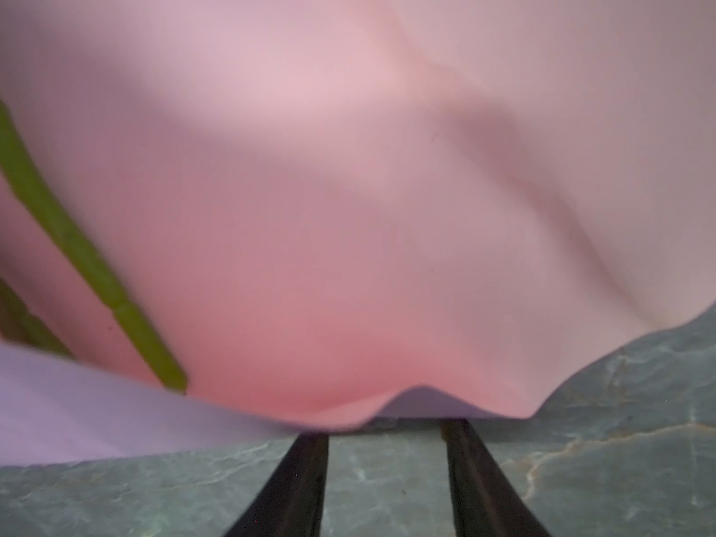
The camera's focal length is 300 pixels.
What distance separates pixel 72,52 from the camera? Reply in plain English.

Roughly 6.9 cm from the viewpoint.

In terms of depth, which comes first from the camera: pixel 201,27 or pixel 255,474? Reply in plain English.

Going with pixel 201,27.

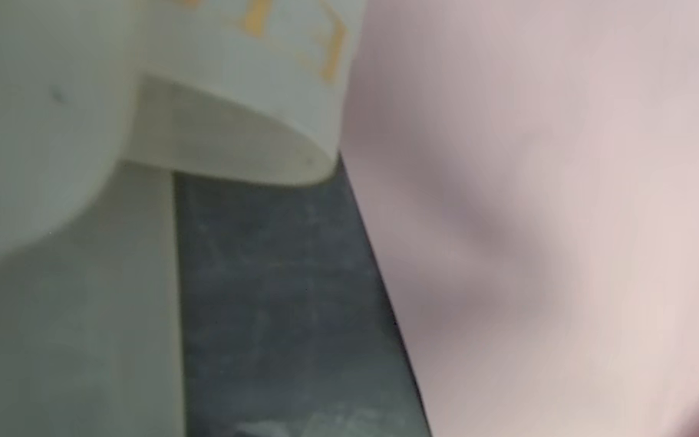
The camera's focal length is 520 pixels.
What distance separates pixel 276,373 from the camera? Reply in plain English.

Roughly 9.9 cm from the viewpoint.

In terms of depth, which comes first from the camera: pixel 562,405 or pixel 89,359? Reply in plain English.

Going with pixel 89,359.

